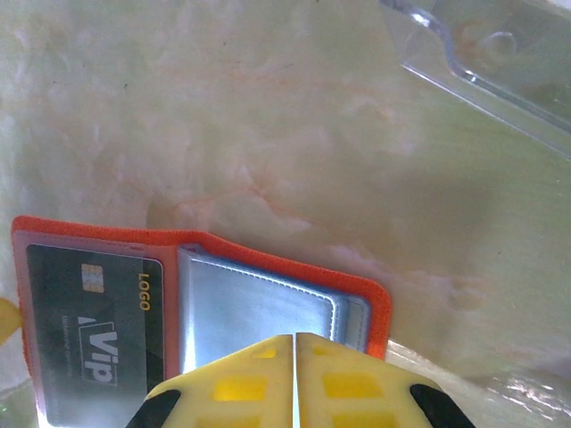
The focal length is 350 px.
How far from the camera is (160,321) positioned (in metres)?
0.13

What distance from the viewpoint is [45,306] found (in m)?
0.14

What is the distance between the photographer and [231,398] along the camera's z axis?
0.07m

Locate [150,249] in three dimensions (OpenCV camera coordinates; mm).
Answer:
(-50, 13, 127)

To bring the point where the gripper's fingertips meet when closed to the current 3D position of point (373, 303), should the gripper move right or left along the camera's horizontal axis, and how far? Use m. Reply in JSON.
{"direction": "right", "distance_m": 0.023}

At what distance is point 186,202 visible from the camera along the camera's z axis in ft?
0.43

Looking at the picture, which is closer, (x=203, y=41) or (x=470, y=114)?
(x=470, y=114)

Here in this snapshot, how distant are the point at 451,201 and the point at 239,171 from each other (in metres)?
0.07

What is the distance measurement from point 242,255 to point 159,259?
3.2 centimetres

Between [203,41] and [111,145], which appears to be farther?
[111,145]

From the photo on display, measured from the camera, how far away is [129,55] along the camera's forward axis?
132mm

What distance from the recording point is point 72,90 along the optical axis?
154 millimetres

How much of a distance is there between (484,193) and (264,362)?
0.06 m

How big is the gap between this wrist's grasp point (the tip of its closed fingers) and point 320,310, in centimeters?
1.6

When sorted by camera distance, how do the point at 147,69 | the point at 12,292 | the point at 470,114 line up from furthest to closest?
the point at 12,292 → the point at 147,69 → the point at 470,114

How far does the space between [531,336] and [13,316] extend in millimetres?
180

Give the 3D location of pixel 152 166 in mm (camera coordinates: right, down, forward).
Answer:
(-54, -19, 138)

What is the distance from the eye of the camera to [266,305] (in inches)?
4.43

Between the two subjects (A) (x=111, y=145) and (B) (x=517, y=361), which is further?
(A) (x=111, y=145)

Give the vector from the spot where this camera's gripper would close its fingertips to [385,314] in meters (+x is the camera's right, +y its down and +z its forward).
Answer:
(0.026, -0.008, 0.006)

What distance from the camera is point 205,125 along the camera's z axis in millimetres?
120

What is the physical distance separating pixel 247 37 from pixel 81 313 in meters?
0.12

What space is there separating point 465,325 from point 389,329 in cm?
2.0

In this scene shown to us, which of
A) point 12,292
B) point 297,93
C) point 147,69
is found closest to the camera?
point 297,93

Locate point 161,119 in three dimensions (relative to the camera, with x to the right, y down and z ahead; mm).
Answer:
(-48, -36, 130)

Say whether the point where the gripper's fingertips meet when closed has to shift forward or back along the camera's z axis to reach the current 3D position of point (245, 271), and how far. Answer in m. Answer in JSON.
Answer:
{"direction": "forward", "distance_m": 0.022}

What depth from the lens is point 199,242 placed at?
12.9cm
